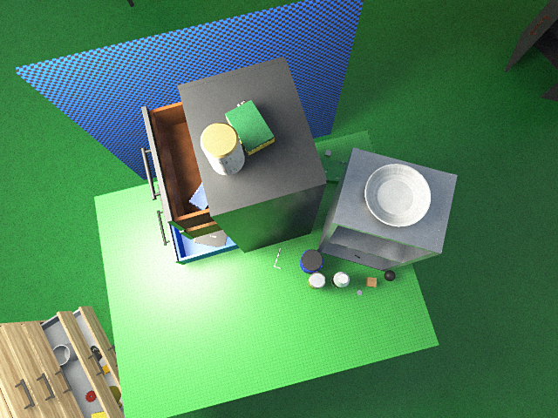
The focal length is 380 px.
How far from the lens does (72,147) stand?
227.1 cm

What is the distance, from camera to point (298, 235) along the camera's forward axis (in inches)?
54.32

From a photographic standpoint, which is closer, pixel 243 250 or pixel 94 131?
pixel 243 250

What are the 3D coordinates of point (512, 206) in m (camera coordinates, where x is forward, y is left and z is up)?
(2.116, -1.295, 0.012)

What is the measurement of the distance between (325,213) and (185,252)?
0.540 meters

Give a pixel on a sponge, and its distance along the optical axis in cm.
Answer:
(250, 127), 82.5 cm

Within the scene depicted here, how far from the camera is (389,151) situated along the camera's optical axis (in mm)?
2212

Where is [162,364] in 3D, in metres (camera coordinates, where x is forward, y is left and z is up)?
(1.324, 0.405, -0.541)

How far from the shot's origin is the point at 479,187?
2.147 meters

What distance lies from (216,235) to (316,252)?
381mm

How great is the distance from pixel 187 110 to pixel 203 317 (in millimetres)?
787

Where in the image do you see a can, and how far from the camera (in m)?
(222, 148), 0.725 m

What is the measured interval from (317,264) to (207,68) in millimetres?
805

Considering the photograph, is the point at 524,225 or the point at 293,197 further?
the point at 524,225

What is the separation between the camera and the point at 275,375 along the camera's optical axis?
4.284 feet

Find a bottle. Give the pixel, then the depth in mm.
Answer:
(340, 279), 1243 mm

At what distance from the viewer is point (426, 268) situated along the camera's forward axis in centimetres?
204.8

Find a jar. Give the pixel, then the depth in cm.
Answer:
(311,261), 127.0 cm

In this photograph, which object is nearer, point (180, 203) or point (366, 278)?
point (180, 203)

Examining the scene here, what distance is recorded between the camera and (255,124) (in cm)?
82.6

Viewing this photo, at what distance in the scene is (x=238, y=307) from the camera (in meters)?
1.363
